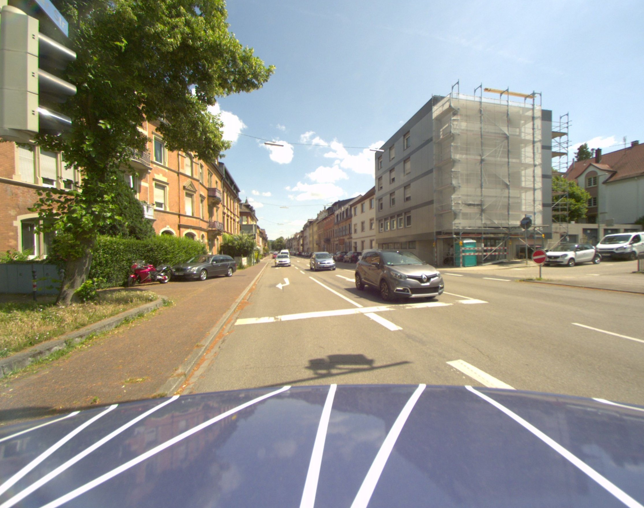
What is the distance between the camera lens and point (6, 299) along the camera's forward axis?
10366 millimetres

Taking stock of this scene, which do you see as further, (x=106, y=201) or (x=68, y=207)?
(x=68, y=207)

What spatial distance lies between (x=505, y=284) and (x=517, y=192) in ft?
50.0

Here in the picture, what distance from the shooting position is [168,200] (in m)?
20.5

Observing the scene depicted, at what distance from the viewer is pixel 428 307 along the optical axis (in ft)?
23.9

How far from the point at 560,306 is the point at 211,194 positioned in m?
28.0

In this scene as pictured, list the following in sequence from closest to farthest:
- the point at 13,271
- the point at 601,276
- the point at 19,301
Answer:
the point at 19,301 < the point at 13,271 < the point at 601,276

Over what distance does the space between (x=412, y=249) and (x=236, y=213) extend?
97.3 feet

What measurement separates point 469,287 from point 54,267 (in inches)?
623

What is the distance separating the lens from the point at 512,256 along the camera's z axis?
23.7 m

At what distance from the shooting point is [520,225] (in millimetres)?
20880

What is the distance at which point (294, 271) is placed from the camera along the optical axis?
75.1 ft

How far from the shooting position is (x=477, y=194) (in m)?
21.1

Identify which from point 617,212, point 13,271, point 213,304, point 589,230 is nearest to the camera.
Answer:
point 213,304

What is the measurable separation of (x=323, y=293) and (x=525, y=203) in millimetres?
20593

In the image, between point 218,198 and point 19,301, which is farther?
point 218,198

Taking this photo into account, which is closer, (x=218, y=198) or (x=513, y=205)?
(x=513, y=205)

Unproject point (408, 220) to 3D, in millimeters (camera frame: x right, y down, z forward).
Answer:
(9221, -3513, 27436)

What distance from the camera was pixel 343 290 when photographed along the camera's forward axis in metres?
11.0

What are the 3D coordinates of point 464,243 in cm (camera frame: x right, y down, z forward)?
(1128, -85, 2009)

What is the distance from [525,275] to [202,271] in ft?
60.6

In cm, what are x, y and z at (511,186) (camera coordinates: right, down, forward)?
(1718, -610, 2287)

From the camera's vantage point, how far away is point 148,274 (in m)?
12.6
